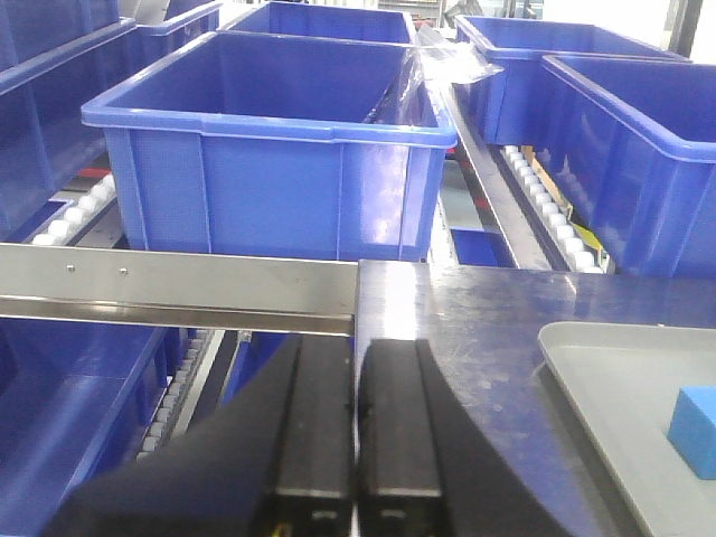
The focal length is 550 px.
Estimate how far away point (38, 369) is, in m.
1.156
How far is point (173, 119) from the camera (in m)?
0.501
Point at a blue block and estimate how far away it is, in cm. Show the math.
Position in the image: (696, 431)
Endpoints: (691, 386), (691, 468)
Size in the image = 468 - 386 = 82 px
True size ~ 4.3 cm
Depth = focal length * true size / size in the image = 550 * 4.3 / 82 = 28.8 cm
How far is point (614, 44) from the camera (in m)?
1.170
